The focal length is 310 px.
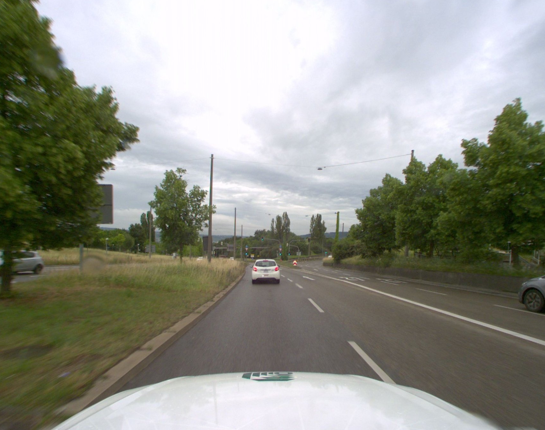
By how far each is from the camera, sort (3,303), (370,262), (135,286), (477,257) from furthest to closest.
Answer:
(370,262) > (477,257) > (135,286) > (3,303)

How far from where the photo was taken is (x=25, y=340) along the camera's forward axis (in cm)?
457

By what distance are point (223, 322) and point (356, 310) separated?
12.9 feet

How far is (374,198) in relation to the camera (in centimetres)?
3559

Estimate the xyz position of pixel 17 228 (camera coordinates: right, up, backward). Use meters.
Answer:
(-5.95, -0.32, -7.05)

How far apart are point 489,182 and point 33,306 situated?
1901 centimetres

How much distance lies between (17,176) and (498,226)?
1987 centimetres

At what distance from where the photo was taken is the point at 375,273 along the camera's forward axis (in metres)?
35.1

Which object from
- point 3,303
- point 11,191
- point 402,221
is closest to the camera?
point 11,191

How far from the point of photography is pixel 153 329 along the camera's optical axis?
5.54 meters

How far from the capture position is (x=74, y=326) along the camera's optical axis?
18.1ft

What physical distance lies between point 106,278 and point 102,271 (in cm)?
90

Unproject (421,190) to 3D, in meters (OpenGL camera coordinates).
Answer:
(11.98, 1.81, -25.88)

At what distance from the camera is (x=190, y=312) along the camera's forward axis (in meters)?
7.50

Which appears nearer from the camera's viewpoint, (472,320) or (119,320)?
(119,320)

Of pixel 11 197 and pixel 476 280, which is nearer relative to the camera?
pixel 11 197

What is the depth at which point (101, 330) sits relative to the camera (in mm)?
5312

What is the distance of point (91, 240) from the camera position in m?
9.17

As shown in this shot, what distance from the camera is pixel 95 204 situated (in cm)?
853

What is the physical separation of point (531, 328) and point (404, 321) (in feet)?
8.99

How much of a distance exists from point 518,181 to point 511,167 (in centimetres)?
79

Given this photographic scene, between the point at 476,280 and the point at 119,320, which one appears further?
the point at 476,280

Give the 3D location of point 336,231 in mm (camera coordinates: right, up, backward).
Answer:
(13731, -3777, -67953)
